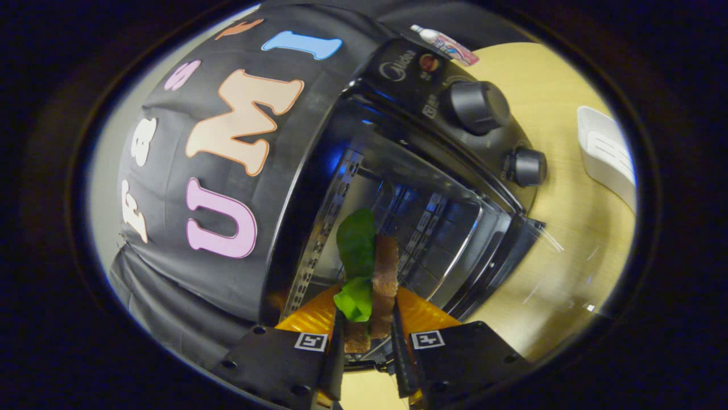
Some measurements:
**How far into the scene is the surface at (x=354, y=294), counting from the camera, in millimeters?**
98

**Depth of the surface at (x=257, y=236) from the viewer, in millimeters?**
556

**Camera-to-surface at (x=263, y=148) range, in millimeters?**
465

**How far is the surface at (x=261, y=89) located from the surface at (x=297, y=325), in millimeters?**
671

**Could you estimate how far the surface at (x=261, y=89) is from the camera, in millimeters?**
384

